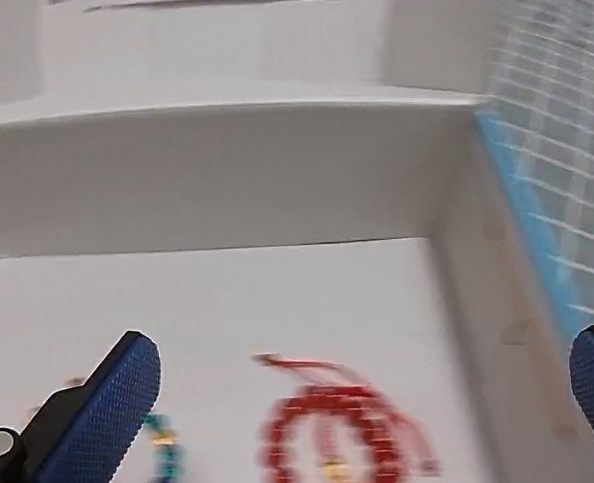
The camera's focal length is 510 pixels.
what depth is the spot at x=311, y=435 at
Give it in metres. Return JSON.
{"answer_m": 0.272}
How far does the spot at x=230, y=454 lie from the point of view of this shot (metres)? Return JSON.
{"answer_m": 0.264}
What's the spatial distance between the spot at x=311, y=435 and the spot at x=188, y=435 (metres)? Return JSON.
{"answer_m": 0.069}
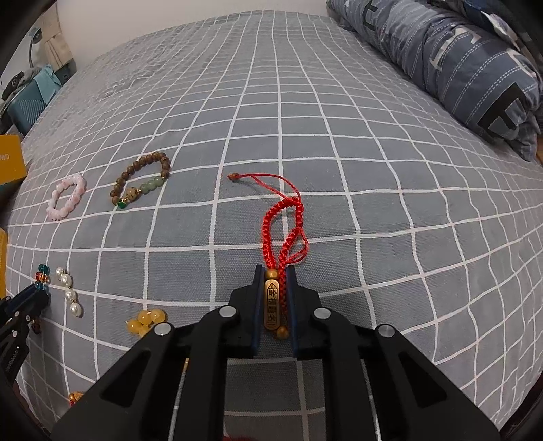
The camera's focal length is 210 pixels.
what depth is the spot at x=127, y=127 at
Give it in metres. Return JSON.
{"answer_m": 0.219}
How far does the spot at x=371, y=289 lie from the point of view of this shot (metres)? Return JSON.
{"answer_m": 0.119}
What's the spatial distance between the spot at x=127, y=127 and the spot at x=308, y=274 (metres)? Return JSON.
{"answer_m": 0.301}
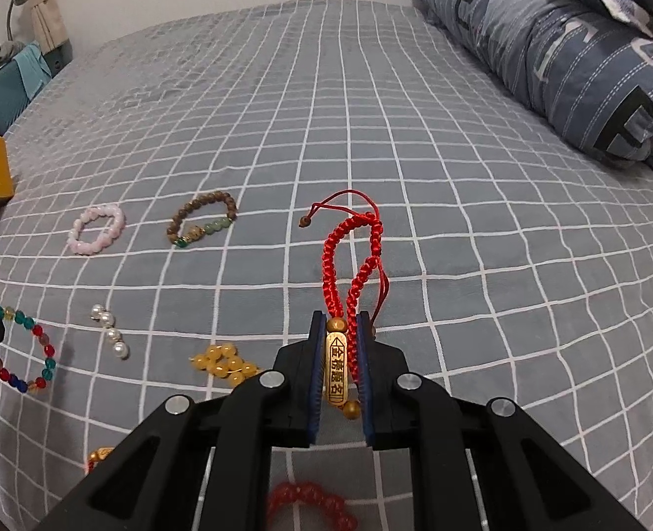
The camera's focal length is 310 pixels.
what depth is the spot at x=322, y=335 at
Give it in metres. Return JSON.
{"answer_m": 0.101}
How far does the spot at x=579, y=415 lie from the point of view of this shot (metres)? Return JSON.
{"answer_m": 0.138}
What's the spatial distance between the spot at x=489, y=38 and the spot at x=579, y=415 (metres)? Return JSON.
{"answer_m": 0.647}
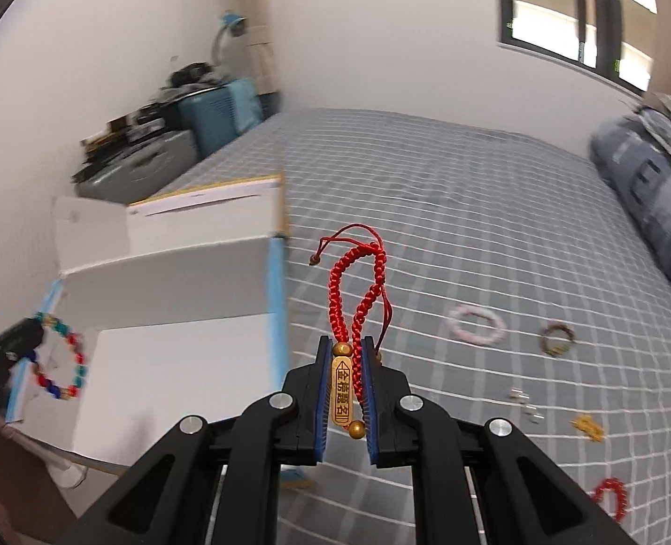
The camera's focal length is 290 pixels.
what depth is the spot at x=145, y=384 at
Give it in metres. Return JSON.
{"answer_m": 0.289}
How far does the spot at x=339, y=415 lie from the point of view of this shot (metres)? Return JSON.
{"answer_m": 0.103}
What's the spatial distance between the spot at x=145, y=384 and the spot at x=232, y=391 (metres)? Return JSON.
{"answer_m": 0.126}
